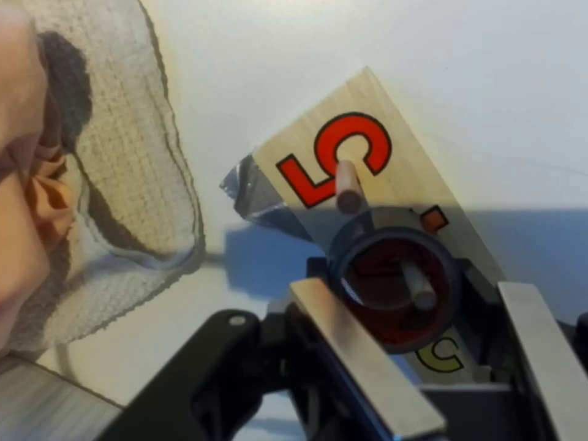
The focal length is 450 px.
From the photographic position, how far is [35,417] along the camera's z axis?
0.198 metres

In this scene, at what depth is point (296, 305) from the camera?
12.5cm

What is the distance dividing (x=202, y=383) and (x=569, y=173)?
0.509 feet

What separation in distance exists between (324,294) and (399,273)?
0.051m

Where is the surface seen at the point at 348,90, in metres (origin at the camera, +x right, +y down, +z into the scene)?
(0.019, -0.046, 0.158)

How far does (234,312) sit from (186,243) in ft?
0.254

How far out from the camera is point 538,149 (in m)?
0.168

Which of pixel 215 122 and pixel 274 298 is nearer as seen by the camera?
pixel 215 122

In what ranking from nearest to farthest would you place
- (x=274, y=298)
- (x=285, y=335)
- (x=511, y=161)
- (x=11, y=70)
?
(x=285, y=335) < (x=11, y=70) < (x=511, y=161) < (x=274, y=298)

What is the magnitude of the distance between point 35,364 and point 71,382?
0.020 m

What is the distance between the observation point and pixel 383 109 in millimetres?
160

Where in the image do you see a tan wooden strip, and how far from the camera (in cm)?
(413, 168), 16.4 cm

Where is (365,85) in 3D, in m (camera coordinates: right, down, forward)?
(0.025, -0.048, 0.158)

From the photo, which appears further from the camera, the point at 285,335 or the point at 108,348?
the point at 108,348

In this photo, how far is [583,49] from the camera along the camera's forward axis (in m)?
0.156

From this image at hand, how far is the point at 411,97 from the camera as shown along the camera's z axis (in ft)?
0.550

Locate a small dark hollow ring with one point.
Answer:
(385, 331)

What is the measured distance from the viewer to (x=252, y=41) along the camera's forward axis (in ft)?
0.553

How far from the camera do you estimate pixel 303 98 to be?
172mm
